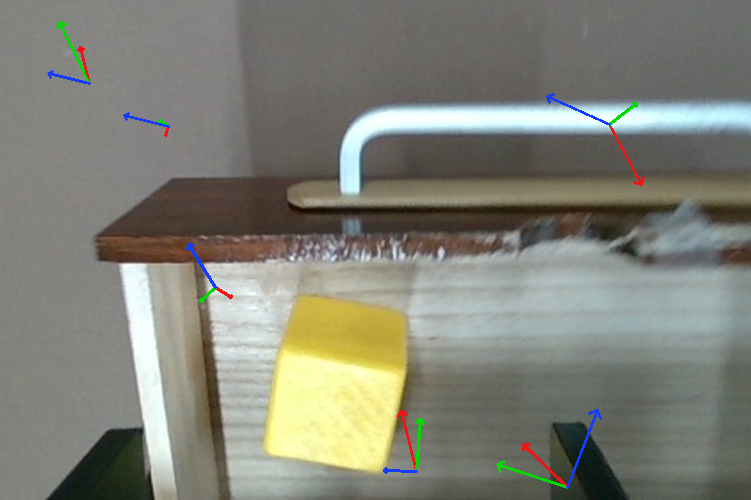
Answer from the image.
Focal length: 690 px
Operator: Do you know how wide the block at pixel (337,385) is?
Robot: 4.9 cm
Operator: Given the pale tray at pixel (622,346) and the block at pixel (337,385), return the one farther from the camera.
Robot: the pale tray
